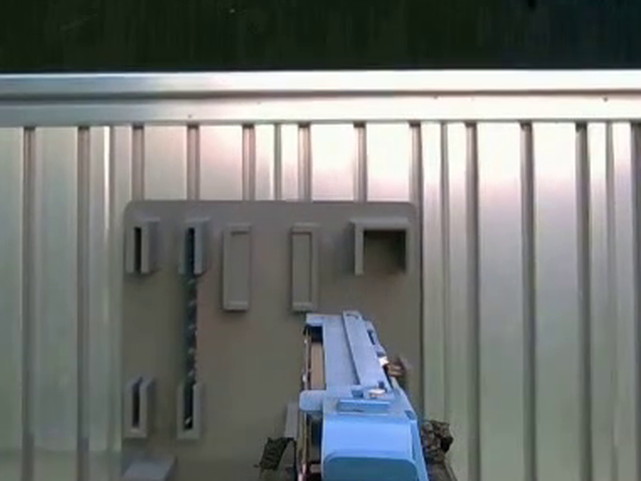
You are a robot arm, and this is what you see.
Query: Distance of the point at (140, 441) from camera < 0.8 meters? Reply YES or NO.
Result: YES
Query: How far does the camera sit from the point at (490, 443)?
Result: 0.485 meters
Query: The point at (456, 160) closer than 0.61 meters to the lens? Reply YES or NO.
Result: YES
Query: In this photo, does the point at (630, 278) lie less than 0.29 meters from the point the shot was taken from? Reply YES or NO.
Result: NO
Query: What's the z-distance of the point at (276, 261) from the camera?
Result: 0.464 meters
Query: distance from camera to the point at (539, 243)?
Result: 0.479 meters
Query: Along the viewing direction, how far away is the point at (466, 466)?
Result: 0.486 meters
